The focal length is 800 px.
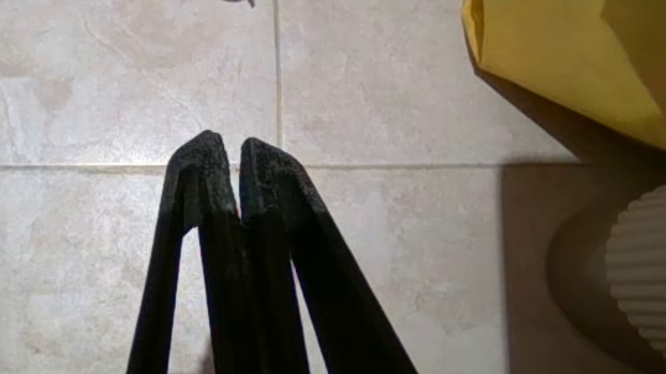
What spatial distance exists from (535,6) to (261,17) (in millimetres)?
206

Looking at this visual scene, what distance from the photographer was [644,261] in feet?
1.78

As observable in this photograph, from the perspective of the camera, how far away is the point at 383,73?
0.67 meters

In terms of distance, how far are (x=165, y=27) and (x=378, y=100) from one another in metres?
0.18

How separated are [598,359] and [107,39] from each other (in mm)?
464

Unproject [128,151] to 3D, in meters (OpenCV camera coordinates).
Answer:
(-0.165, -0.028, 0.627)

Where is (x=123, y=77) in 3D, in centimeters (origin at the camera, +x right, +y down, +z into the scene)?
(-17.1, -8.9, 63.4)

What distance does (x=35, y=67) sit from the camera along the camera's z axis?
2.040ft

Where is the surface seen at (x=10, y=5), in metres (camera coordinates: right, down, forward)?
(-0.264, -0.150, 0.623)

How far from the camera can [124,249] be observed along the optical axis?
616 millimetres

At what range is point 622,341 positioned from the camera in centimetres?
62.7

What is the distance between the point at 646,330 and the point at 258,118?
12.32 inches

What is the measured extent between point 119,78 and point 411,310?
0.974 ft

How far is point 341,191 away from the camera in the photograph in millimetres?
654

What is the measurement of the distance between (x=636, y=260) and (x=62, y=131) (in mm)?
420

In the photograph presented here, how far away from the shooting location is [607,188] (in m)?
0.69

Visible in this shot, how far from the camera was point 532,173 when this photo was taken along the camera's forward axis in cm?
68.0

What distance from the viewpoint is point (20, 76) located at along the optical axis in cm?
61.9
